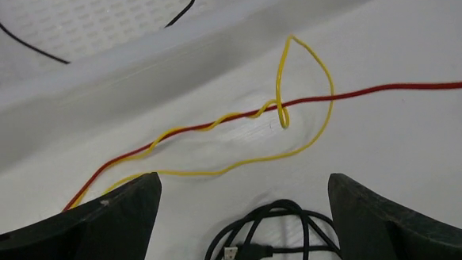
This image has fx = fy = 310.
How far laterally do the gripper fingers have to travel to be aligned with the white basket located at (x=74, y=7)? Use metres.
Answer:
left 0.164
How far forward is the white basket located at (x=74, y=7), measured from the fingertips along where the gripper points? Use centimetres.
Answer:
20.1
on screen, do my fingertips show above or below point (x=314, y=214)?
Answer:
above
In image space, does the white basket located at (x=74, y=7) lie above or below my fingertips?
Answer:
above
